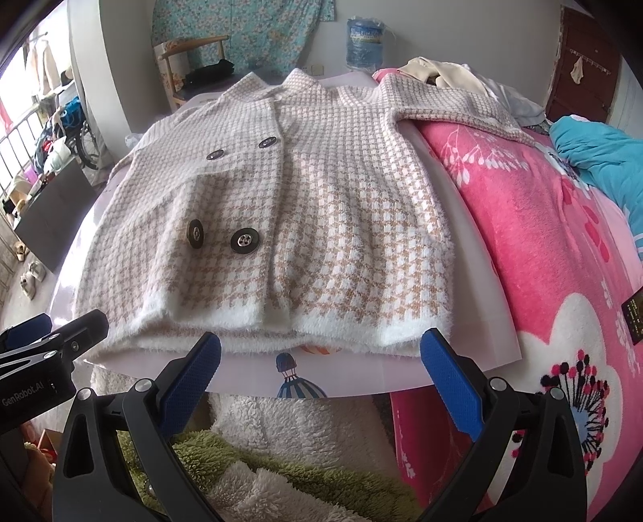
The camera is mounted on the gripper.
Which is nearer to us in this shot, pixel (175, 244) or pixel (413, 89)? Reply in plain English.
The nearer to the camera, of pixel (175, 244) and pixel (413, 89), is pixel (175, 244).
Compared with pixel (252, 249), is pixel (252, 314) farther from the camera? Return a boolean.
false
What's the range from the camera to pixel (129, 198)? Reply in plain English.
The image puts pixel (129, 198) at a depth of 278 mm.
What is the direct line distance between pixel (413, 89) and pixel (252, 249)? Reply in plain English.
As the crow flies, pixel (413, 89) to pixel (252, 249) is 473 mm.
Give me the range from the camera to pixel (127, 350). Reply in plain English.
The distance from the camera to pixel (127, 350) is 172 mm.
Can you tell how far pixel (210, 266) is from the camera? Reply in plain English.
Along the camera's viewing axis, pixel (210, 266) is 202 mm out.
